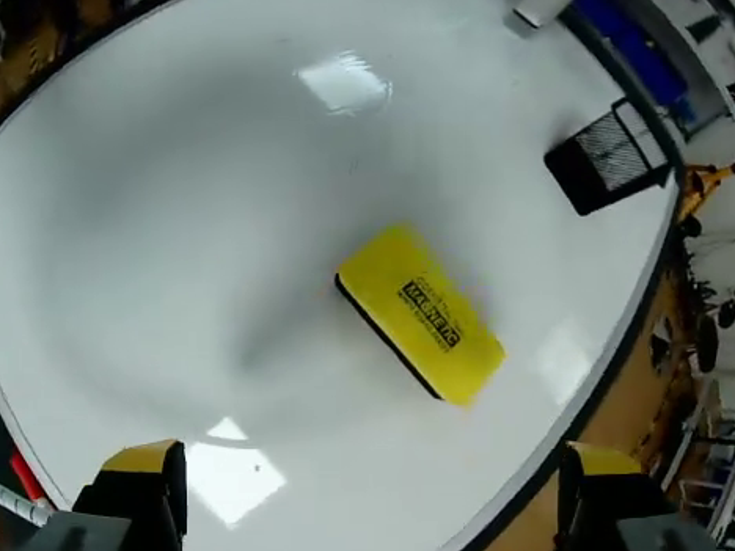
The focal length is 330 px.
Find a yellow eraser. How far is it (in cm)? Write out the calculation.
Pixel: (393, 281)
Opposite edges: (364, 245), (483, 385)
Span in pixels = √((483 − 364)² + (385 − 245)²) = 184 px
Real span ≈ 10.9 cm
Depth = focal length × real span ÷ span in pixels = 330 × 10.9 ÷ 184 = 19.5 cm
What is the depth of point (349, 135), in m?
0.216
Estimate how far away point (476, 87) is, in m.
0.256
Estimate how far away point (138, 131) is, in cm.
17.8
